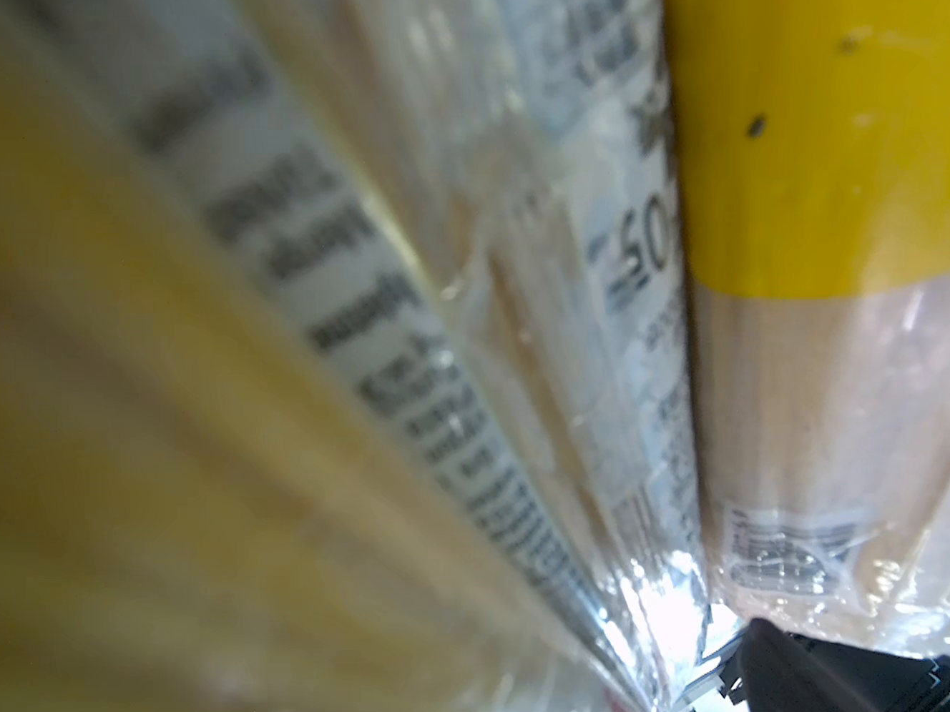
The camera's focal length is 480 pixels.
On which side, left or right, of the fingers is the yellow-topped bag at pixel [865, 118]? Format: JSON

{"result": "right"}

To point my fingers straight at the yellow-topped bag at pixel [865, 118], up or down in my image? Format: JSON

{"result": "up"}

